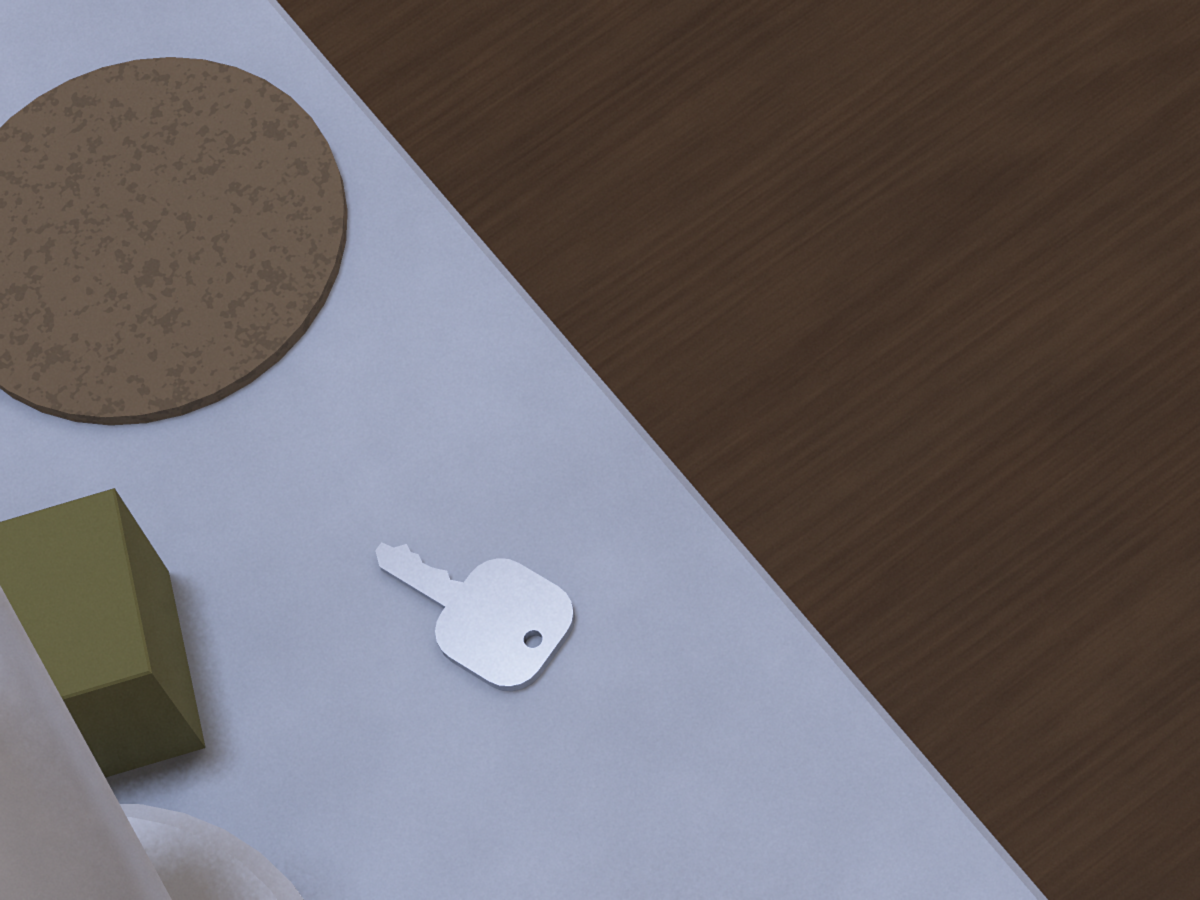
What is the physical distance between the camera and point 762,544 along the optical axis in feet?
5.155

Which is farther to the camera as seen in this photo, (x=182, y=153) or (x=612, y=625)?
(x=182, y=153)

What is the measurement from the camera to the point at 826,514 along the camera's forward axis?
157.4 centimetres

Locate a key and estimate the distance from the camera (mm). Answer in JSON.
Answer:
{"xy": [490, 615], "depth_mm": 591}

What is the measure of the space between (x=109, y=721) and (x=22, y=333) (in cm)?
11.1

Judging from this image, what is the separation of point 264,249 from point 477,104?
1.102 metres

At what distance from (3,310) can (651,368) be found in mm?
1004

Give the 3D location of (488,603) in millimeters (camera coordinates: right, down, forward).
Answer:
(-23, 32, 593)

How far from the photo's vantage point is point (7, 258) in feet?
2.119

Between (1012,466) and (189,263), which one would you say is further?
(1012,466)

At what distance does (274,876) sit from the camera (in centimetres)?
54.0

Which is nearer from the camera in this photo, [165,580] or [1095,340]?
[165,580]

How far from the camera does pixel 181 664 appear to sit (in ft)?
1.934

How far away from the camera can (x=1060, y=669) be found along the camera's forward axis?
151.6 cm

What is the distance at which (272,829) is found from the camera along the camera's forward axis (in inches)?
22.82

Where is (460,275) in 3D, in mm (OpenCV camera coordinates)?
(-31, -39, 633)

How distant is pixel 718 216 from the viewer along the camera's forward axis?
1669 millimetres

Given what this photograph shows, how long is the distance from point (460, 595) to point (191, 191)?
0.400 ft
